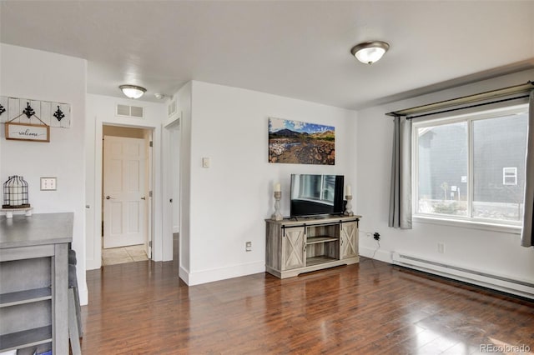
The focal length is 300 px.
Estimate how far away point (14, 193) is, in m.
2.637
